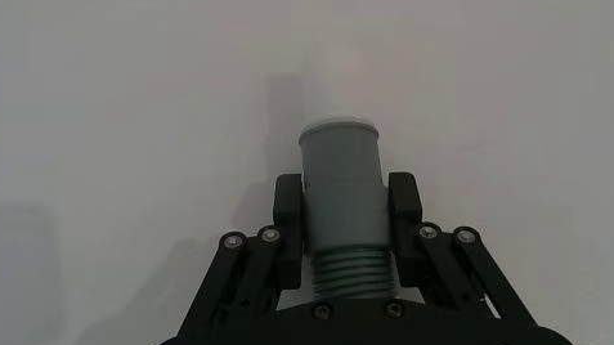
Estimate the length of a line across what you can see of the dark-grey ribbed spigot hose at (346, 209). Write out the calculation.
Actual size ≈ 2.5 cm
Edge pixels: (307, 213), (387, 206)
Apparent size = √((387 - 307)² + (213 - 206)²) = 80 px
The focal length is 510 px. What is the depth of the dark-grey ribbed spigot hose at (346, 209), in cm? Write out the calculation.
Depth = focal length · actual size / apparent size = 510 · 2.5 / 80 = 15.9 cm
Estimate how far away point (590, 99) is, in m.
0.193
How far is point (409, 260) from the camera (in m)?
0.146
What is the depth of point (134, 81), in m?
0.214
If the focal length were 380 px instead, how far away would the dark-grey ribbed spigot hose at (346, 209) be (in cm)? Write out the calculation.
Depth = focal length · actual size / apparent size = 380 · 2.5 / 80 = 11.9 cm
